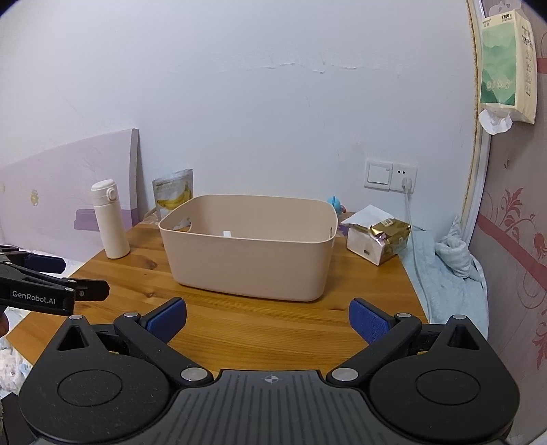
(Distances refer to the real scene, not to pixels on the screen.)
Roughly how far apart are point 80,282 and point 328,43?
2.688 feet

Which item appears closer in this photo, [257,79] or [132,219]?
[257,79]

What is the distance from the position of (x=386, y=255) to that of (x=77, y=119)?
4.190 feet

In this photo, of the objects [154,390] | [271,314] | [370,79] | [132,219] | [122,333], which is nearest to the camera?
[154,390]

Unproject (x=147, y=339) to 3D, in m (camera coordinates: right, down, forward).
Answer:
(-0.040, 0.032, 0.070)

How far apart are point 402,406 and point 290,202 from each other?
0.504 m

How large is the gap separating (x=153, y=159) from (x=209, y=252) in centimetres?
65.0

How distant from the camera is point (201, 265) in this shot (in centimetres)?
39.7

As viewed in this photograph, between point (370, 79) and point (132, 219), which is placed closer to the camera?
point (370, 79)

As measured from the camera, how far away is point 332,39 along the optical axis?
1.888ft

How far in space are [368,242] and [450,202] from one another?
1.581ft

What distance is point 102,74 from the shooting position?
2.272 ft

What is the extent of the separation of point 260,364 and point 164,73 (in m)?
0.903

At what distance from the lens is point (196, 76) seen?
68.3cm

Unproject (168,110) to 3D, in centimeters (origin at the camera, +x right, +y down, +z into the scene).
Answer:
(-35.8, -44.7, 74.6)

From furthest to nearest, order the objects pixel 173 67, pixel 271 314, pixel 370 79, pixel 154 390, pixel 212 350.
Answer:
pixel 173 67, pixel 370 79, pixel 271 314, pixel 212 350, pixel 154 390

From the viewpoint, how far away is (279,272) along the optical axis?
1.234 feet

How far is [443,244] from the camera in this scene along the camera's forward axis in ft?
2.006

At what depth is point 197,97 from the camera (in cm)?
71.7

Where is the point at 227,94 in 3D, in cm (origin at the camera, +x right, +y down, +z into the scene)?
(-14.3, -45.8, 70.4)

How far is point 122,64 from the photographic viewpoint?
67.2cm

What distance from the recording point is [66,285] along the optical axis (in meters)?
0.150

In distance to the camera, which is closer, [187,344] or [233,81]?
[187,344]
